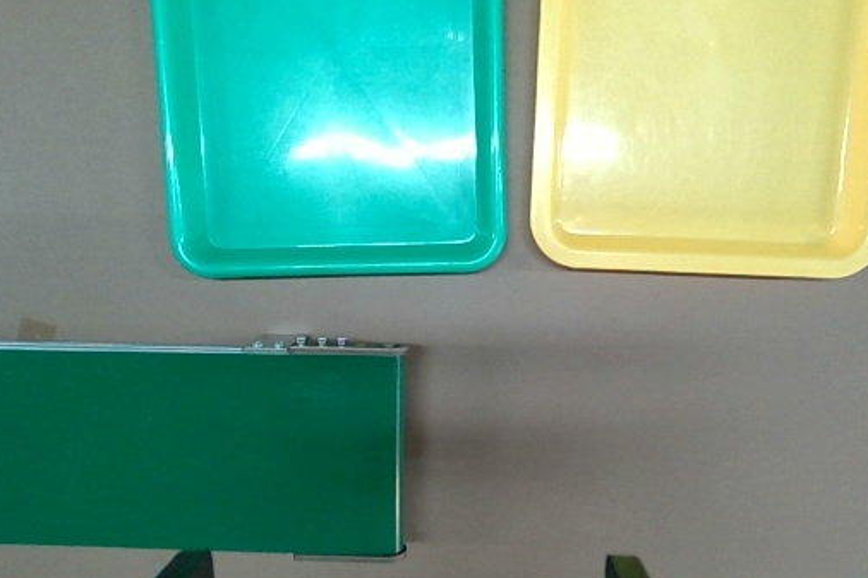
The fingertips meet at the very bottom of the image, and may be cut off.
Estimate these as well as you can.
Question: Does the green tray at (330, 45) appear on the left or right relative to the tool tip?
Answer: left

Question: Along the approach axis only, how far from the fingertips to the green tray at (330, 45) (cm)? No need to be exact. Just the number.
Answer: 36

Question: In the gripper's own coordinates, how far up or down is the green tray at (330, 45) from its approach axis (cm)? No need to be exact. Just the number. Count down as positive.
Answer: -23

